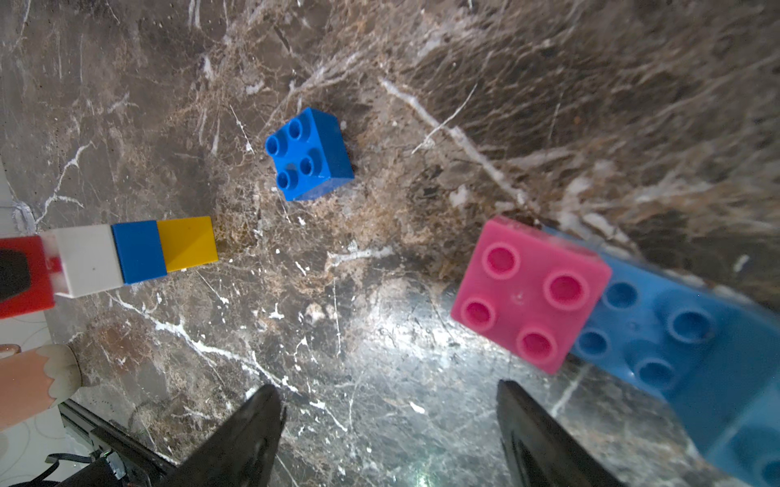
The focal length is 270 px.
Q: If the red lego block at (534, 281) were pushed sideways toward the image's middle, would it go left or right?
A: Left.
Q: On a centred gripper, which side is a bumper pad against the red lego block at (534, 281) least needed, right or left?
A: Left.
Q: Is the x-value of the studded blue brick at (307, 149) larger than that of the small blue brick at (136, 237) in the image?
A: Yes.
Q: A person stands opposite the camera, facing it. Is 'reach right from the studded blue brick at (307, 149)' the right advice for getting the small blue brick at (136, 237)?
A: Yes.
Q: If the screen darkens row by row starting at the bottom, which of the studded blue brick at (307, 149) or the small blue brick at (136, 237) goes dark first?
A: The small blue brick.
